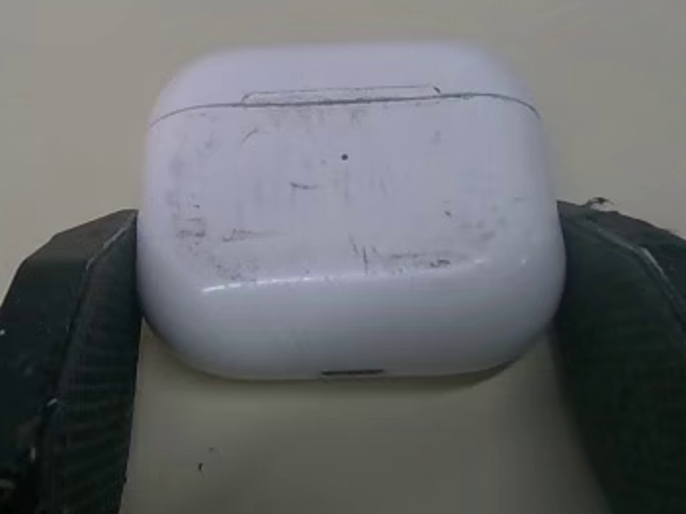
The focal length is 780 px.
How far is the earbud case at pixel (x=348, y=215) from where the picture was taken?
3.4 inches.
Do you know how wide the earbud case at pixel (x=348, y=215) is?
1.9 inches.
